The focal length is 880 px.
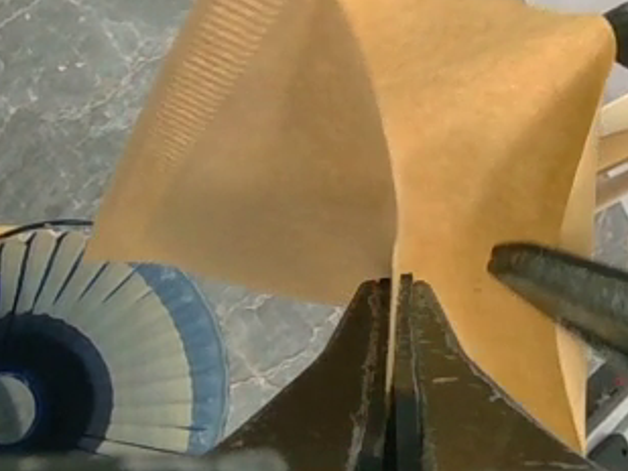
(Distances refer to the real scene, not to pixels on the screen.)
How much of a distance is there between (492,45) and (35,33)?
0.410 meters

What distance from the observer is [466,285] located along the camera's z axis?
5.85 inches

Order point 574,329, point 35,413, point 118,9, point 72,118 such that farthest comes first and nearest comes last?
point 118,9 > point 72,118 > point 35,413 > point 574,329

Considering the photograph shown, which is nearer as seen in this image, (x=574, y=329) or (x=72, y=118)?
(x=574, y=329)

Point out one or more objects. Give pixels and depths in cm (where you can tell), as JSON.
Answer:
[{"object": "light-brown paper coffee filter", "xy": [385, 130]}, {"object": "dark blue ribbed dripper", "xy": [49, 354], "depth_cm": 31.6}]

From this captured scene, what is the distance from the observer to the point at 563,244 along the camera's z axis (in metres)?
0.147

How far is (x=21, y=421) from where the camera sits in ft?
1.051

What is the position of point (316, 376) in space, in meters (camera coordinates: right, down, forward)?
(0.001, 0.016, 0.102)

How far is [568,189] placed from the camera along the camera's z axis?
0.464ft

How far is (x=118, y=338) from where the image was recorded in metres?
0.306

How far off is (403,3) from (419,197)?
0.031 m

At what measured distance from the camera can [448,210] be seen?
14.3 centimetres

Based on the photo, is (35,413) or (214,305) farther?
(214,305)

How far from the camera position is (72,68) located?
49.9cm

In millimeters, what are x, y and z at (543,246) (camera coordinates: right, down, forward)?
(36, 2, 136)

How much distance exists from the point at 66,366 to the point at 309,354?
240 millimetres

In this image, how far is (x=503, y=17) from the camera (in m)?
0.132

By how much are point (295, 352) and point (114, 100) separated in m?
0.181
